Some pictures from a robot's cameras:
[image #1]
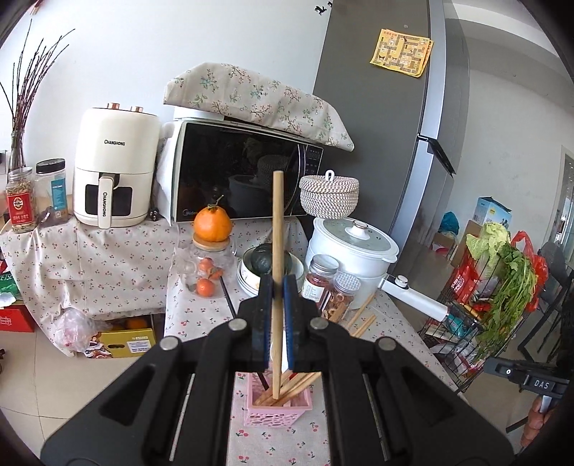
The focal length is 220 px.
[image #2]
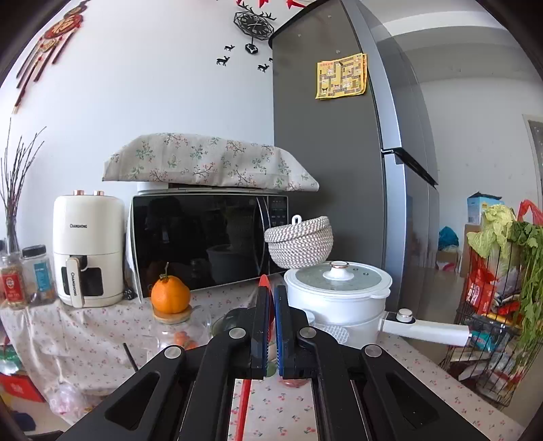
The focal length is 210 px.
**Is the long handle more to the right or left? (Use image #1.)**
left

